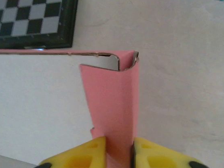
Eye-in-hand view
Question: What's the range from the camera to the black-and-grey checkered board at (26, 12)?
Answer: About 38.8 cm.

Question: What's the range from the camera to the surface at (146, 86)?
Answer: About 31.4 cm.

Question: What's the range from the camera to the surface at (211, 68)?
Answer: About 29.3 cm.

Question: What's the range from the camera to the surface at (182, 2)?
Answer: About 34.2 cm.

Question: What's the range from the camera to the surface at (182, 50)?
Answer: About 31.5 cm.

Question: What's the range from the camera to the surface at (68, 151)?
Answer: About 7.3 cm.

